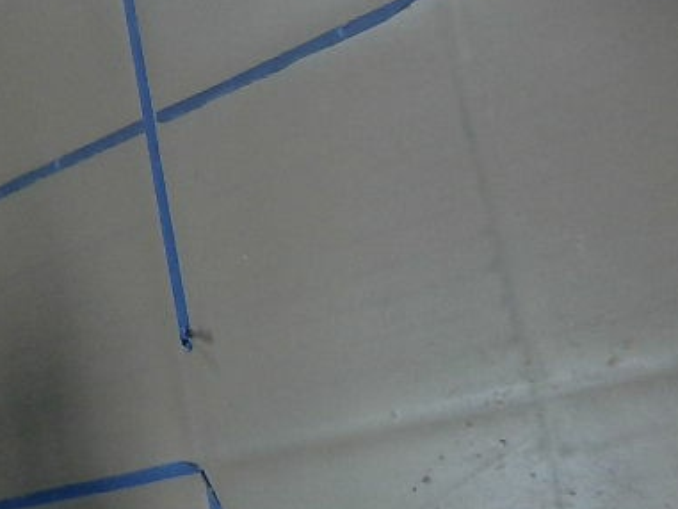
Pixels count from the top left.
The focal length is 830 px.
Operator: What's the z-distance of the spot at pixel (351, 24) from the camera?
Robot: Approximately 20.2 inches.
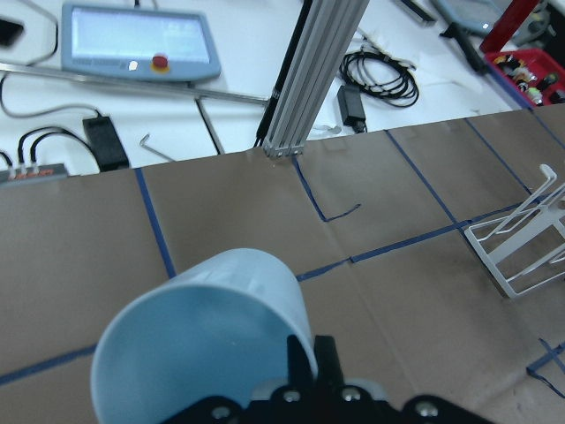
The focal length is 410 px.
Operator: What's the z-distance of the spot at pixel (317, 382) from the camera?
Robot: Approximately 5.0 inches.
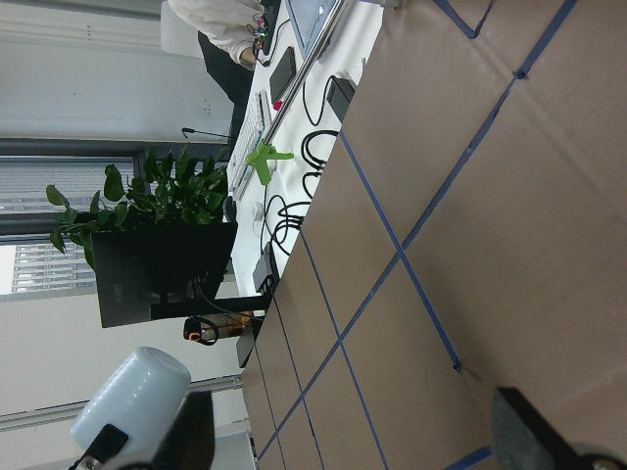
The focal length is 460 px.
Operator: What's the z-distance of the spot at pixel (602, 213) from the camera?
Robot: Approximately 13.3 inches.
